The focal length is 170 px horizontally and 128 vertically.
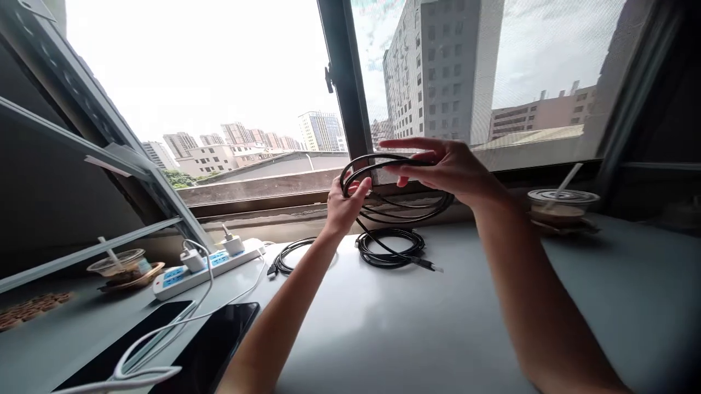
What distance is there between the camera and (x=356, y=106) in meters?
0.436

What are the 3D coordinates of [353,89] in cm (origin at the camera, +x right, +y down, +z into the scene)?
(0.9, -35.5, 42.5)

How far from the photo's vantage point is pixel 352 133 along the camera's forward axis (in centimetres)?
45.3

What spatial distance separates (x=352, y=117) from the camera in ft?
1.452

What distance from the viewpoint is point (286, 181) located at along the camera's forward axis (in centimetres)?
56.7

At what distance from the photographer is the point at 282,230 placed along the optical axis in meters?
0.568

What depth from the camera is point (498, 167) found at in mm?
1229

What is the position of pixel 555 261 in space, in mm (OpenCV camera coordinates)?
(456, 186, 380)

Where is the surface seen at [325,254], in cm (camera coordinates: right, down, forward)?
(-3.2, 9.8, 22.4)

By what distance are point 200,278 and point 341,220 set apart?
0.415 m

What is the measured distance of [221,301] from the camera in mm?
357

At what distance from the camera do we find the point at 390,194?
553 mm

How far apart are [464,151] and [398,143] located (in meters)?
0.066

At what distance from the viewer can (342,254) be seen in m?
0.441
